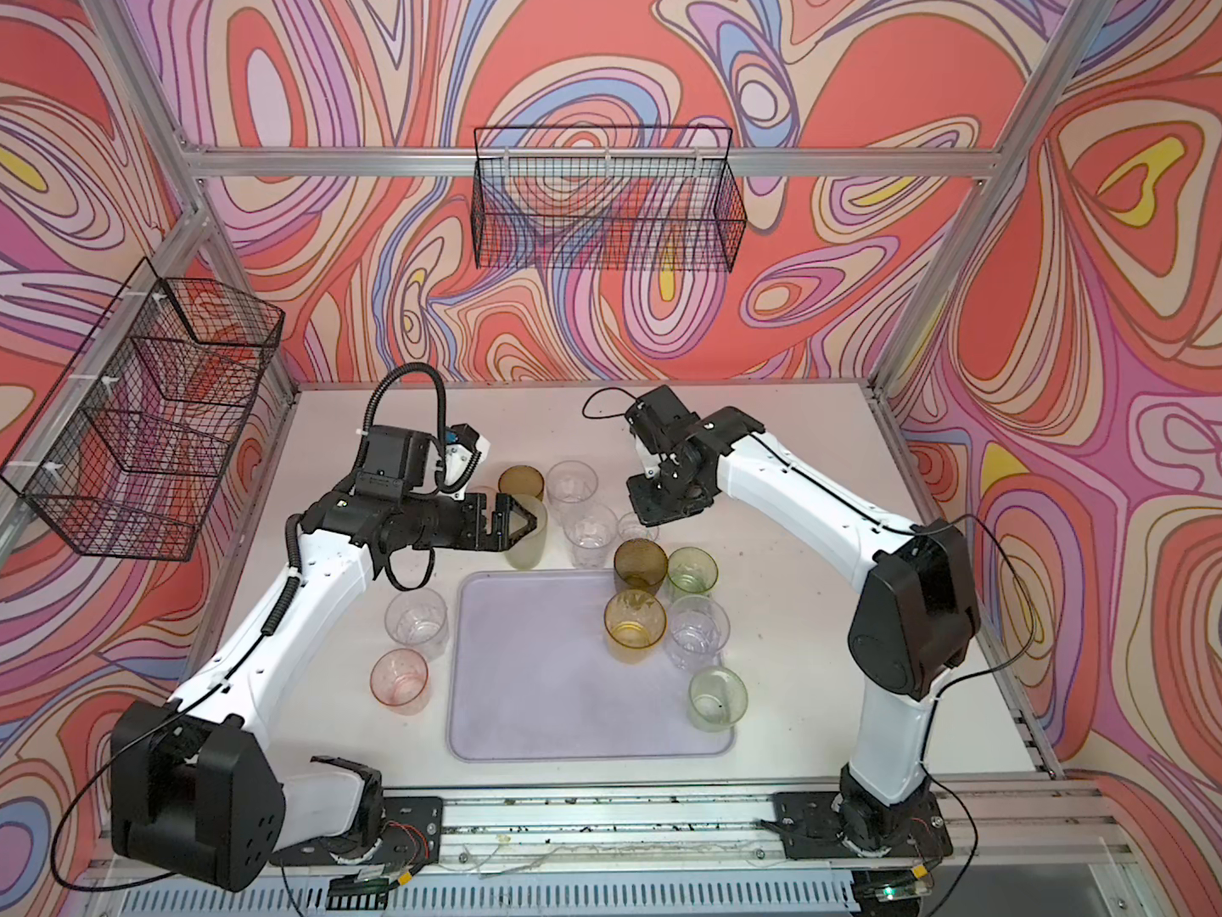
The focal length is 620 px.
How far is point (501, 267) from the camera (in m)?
1.077
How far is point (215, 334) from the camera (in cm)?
100.4
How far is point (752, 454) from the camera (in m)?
0.606
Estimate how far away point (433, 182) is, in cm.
96.1
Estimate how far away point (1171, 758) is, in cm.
68.4
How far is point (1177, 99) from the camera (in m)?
0.674
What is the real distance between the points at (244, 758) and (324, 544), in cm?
18.3
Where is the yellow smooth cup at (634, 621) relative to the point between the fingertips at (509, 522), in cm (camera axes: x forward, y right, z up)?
11.3, 17.5, -15.9
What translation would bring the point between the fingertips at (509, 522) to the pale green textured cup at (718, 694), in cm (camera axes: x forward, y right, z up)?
4.4, 28.1, -24.0
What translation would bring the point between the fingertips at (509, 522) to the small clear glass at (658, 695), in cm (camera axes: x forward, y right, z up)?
5.6, 20.2, -24.6
